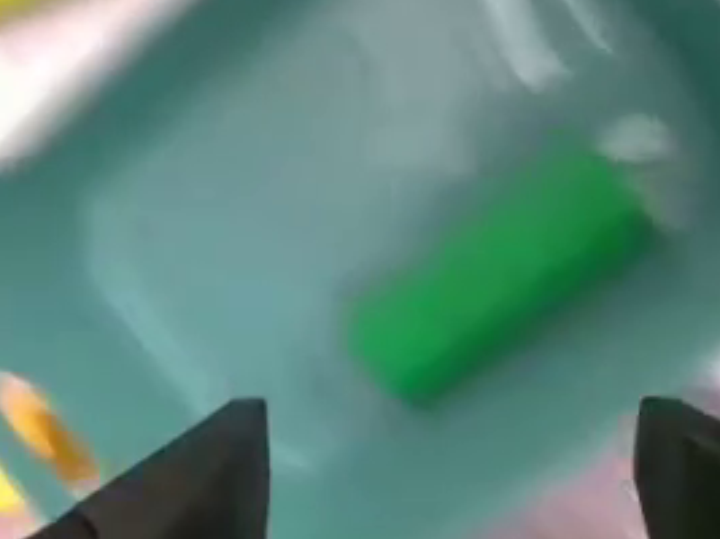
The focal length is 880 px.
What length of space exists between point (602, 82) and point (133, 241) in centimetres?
15.9

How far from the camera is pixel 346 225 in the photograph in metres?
0.280

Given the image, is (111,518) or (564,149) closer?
(111,518)

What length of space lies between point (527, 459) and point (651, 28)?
0.417 ft

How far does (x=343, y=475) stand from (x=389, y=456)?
0.017m

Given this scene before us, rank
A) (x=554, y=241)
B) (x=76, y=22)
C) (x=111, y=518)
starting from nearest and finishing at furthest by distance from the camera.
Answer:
1. (x=111, y=518)
2. (x=554, y=241)
3. (x=76, y=22)

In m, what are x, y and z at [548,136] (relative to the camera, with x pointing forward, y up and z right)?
(0.263, 0.039, 0.056)

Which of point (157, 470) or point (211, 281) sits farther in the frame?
point (211, 281)

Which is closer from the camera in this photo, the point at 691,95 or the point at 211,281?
the point at 691,95

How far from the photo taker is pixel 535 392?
0.249 meters

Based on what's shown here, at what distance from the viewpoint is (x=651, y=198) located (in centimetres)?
25.6

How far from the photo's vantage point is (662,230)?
251 mm

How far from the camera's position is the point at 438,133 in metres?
0.271

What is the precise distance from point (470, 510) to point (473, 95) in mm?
124

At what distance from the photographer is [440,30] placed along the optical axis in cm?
26.7

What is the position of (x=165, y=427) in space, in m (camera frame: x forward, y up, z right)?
(0.286, -0.052, -0.063)

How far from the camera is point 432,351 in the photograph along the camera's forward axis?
243 millimetres

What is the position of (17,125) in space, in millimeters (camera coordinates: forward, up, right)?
(302, 49, -117)

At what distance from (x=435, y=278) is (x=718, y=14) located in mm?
98

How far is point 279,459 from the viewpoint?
0.292 m

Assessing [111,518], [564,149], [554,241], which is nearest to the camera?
[111,518]

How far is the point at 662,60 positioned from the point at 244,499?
8.12 inches

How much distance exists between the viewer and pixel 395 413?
28.2 cm
